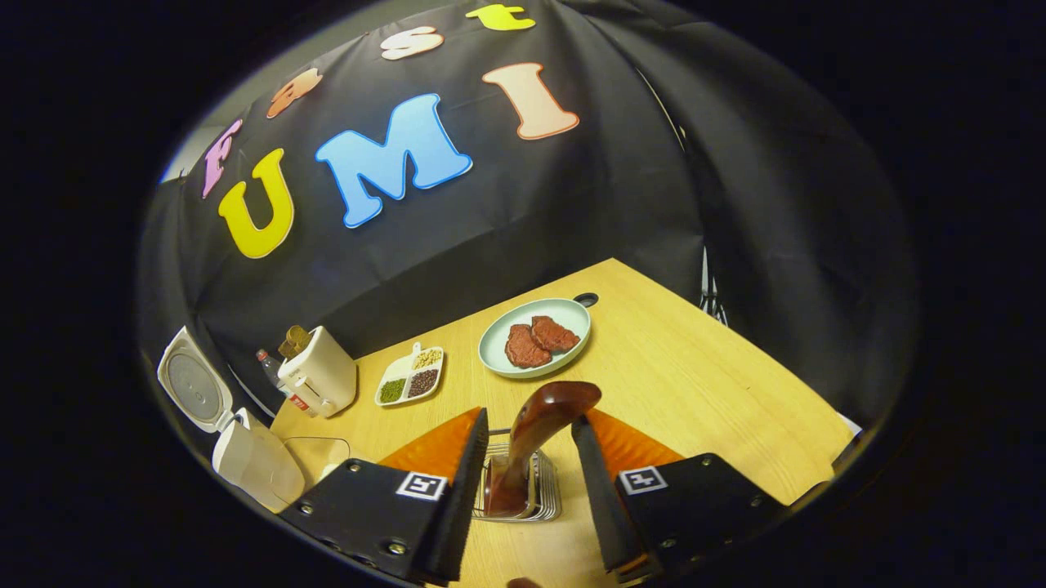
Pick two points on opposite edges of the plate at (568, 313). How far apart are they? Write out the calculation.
Real size ~ 19.5 cm
Edges: (481, 361), (589, 316)
Size in the image = sqrt((589 - 481)**2 + (361 - 316)**2) = 117 px
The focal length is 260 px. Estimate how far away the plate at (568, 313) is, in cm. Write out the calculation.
Depth = focal length * real size / size in the image = 260 * 19.5 / 117 = 43.3 cm
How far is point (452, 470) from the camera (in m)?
0.079
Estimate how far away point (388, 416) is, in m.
0.393
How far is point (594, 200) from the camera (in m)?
0.574
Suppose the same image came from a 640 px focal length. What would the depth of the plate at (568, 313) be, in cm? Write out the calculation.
Depth = focal length * real size / size in the image = 640 * 19.5 / 117 = 106.7 cm
